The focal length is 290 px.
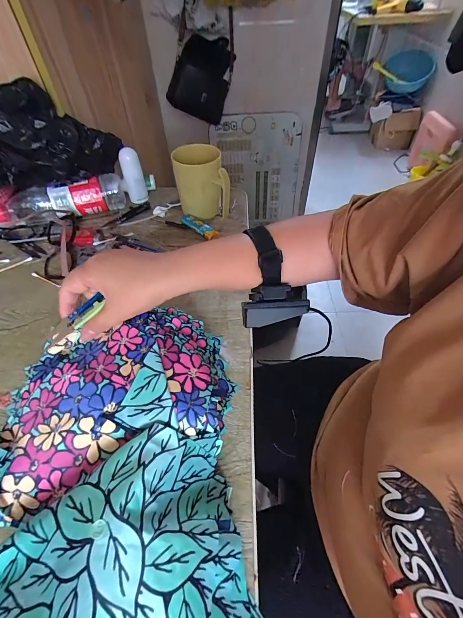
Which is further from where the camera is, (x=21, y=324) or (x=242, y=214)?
(x=242, y=214)

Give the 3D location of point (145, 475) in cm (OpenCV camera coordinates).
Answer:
(-6.4, 12.3, 21.7)

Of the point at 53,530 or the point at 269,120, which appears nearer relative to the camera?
the point at 53,530

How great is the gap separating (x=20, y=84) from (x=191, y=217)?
1.066 feet

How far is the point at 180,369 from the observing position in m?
0.278

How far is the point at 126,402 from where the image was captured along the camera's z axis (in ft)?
0.825

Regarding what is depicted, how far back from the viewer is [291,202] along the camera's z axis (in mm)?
1483

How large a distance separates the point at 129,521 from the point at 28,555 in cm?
7.5

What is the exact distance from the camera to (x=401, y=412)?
0.659 ft

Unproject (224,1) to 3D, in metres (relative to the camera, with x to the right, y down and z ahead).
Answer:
(-0.022, -0.960, 0.919)

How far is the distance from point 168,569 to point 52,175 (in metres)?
0.543

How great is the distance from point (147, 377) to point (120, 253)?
0.117 meters

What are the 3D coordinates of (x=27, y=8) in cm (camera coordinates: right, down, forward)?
(-30.0, -44.0, 43.2)

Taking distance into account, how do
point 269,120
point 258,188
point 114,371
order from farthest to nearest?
point 258,188
point 269,120
point 114,371

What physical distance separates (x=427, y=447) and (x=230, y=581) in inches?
6.87

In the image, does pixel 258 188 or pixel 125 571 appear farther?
pixel 258 188

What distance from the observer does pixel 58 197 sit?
51.7cm

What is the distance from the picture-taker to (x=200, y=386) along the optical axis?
27.5 centimetres

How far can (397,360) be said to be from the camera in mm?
215

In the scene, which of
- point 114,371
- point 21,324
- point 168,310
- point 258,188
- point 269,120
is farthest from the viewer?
point 258,188

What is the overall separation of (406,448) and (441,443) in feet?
0.079

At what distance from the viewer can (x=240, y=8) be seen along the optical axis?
968 mm

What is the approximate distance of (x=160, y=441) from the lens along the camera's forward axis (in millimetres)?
238
